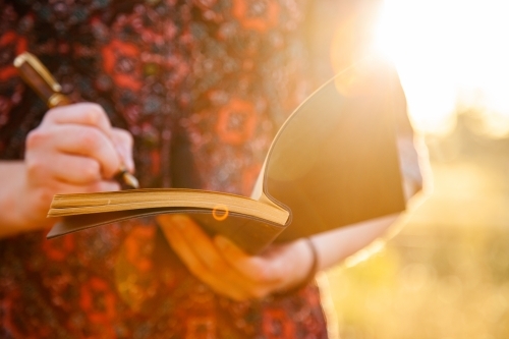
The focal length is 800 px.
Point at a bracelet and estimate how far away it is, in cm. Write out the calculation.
Pixel: (308, 274)
Endpoints: (287, 295), (316, 247)
Apparent size = sqrt((316 - 287)**2 + (295 - 247)**2) = 56 px
Physical size ~ 5.1 cm
Depth = focal length * physical size / apparent size = 800 * 5.1 / 56 = 72.9 cm
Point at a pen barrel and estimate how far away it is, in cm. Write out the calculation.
Pixel: (56, 98)
Endpoints: (18, 55), (135, 187)
Apparent size = sqrt((135 - 18)**2 + (187 - 55)**2) = 176 px
Physical size ~ 13.4 cm
Depth = focal length * physical size / apparent size = 800 * 13.4 / 176 = 60.9 cm
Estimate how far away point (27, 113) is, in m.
0.670
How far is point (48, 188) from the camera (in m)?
0.597
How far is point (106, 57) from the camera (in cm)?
66.8
